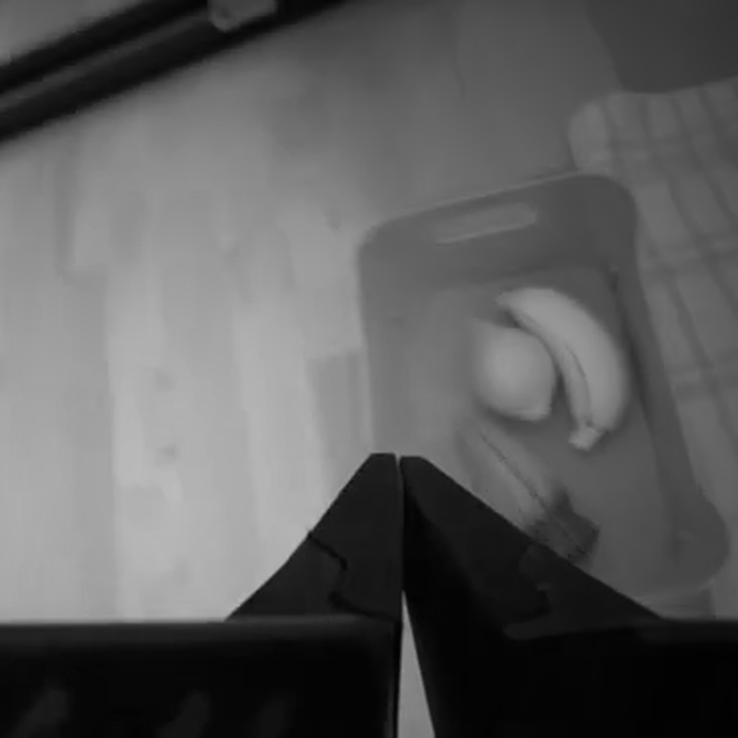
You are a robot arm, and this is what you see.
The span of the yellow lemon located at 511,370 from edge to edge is four centimetres.
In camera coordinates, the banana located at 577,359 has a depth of thirty-two centimetres.
